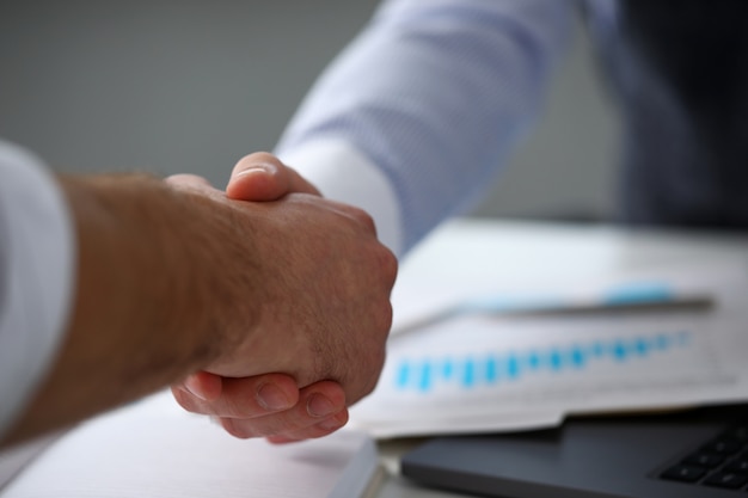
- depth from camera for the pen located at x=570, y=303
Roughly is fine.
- 60 cm.
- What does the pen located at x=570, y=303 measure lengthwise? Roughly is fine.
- 13 cm.
